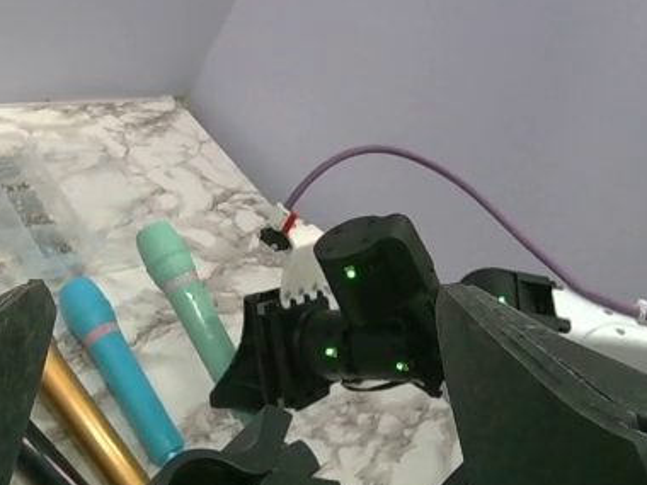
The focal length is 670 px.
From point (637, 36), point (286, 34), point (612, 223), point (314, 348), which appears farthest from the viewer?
point (286, 34)

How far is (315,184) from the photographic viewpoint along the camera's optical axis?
1025 mm

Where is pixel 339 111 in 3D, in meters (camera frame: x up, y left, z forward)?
(0.193, -0.022, 0.981)

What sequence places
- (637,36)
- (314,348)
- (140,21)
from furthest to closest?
1. (140,21)
2. (637,36)
3. (314,348)

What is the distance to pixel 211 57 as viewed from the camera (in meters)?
1.095

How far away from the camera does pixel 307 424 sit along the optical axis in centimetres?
75.6

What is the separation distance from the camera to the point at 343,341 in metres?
0.513

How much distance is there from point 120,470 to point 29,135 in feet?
1.581

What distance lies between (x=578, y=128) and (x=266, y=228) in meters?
0.449

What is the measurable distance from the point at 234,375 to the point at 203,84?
67.3 centimetres

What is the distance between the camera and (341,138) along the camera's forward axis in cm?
98.8

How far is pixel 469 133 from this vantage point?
0.882 metres

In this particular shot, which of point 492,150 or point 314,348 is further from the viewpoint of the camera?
point 492,150

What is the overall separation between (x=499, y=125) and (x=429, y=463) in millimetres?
428

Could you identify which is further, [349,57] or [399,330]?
[349,57]

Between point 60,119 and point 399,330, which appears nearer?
point 399,330

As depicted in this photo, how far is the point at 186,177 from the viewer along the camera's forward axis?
3.151 feet

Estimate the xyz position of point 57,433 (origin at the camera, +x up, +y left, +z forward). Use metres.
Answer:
(-0.169, 0.237, 0.581)

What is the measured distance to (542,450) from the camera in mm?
96

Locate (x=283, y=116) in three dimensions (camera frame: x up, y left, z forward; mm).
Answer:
(197, 64, 1037)

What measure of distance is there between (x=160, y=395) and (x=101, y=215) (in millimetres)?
257

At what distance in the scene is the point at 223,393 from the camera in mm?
592

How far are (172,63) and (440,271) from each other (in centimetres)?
53.2
